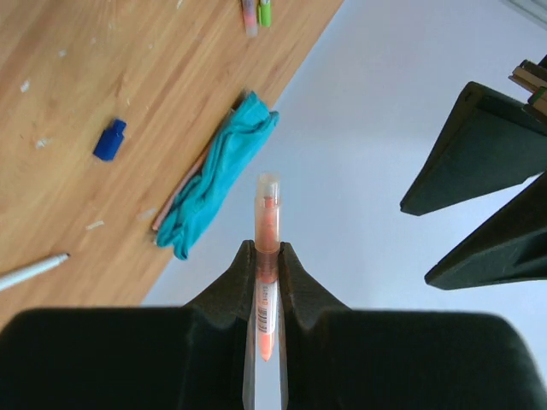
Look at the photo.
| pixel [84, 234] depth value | 32.1 cm. |
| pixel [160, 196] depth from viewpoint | 44.8 cm. |
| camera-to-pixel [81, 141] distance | 23.5 cm. |
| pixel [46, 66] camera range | 17.4 cm. |
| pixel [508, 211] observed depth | 12.7 cm. |
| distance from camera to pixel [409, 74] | 73.2 cm. |
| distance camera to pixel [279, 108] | 74.8 cm. |
